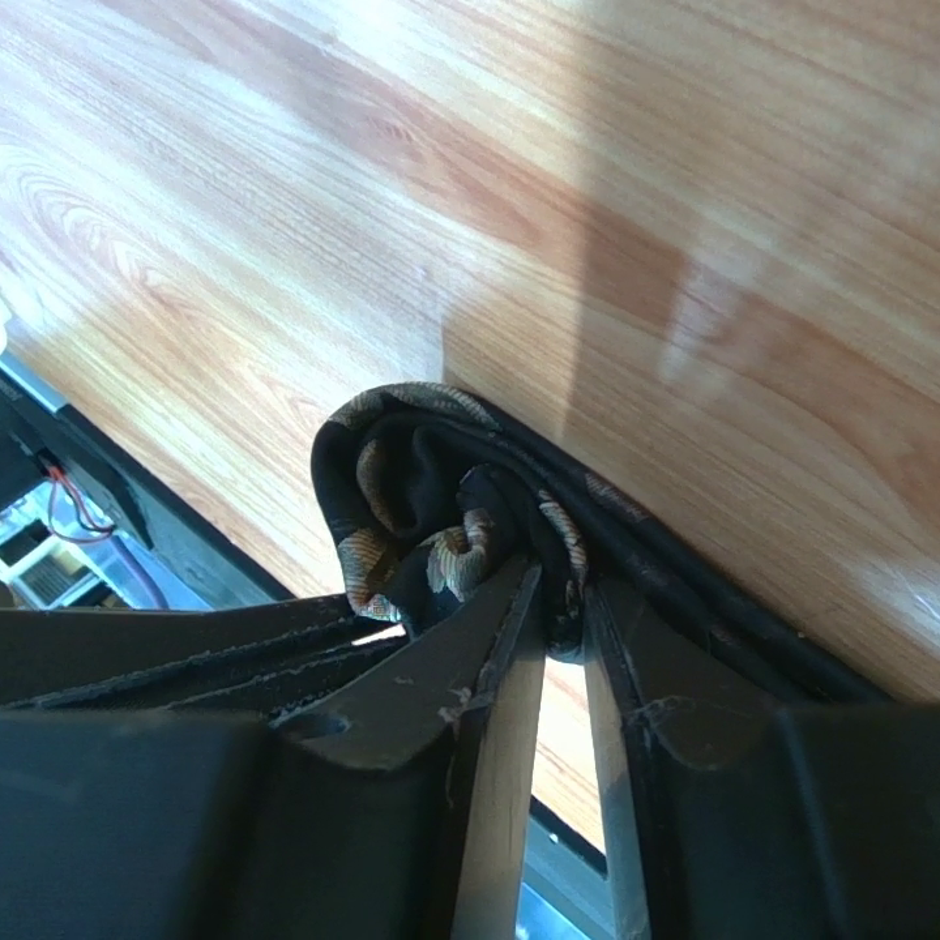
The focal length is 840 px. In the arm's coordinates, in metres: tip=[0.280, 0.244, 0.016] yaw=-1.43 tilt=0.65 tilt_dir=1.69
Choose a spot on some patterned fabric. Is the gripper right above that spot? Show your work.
Patterned fabric: at (452, 494)
Going straight down, the gripper lands at: (586, 537)
Error right in the picture ≈ -0.018 m
Error up in the picture ≈ 0.013 m
Picture right, in the arm's axes = (cos(yaw), sin(yaw)) = (cos(-1.43), sin(-1.43)) = (0.140, -0.990)
Picture up, in the arm's axes = (-sin(yaw), cos(yaw)) = (0.990, 0.140)
Move = error right × picture right + error up × picture up = -0.018 × (0.140, -0.990) + 0.013 × (0.990, 0.140) = (0.010, 0.020) m
Target = tip + move = (0.280, 0.244) + (0.010, 0.020) = (0.290, 0.264) m
Length of the move = √(0.010² + 0.020²) = 0.022 m
Lined up (within 0.02 m)? 0.022 ≥ 0.02, so no
